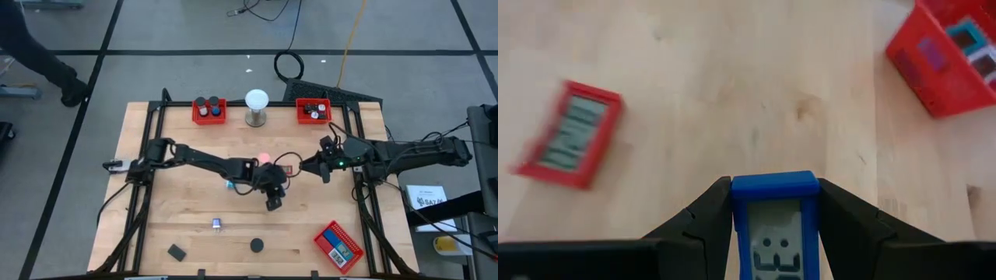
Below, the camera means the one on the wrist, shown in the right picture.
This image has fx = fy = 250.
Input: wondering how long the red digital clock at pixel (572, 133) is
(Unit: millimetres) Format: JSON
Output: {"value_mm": 60}
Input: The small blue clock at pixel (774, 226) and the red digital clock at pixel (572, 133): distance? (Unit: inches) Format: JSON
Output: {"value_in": 5}
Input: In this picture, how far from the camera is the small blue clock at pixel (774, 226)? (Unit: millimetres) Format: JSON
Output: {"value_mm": 92}
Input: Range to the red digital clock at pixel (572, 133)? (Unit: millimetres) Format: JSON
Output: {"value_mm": 146}
